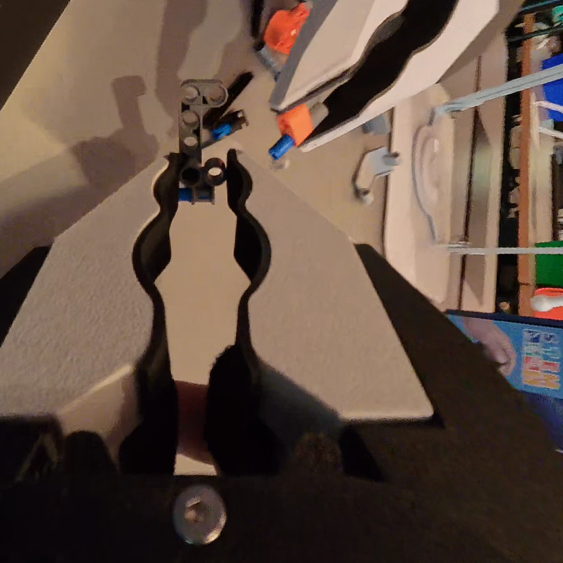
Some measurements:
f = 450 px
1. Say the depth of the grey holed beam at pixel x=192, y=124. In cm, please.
13.3 centimetres
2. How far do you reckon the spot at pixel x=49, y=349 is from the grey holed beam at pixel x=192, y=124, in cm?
8.8 centimetres
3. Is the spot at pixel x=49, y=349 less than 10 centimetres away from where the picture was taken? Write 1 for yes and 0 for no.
1
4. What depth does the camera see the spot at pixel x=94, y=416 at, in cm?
6.6 centimetres
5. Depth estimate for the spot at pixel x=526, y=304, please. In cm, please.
176.5 centimetres
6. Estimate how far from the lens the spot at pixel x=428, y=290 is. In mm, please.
452 millimetres
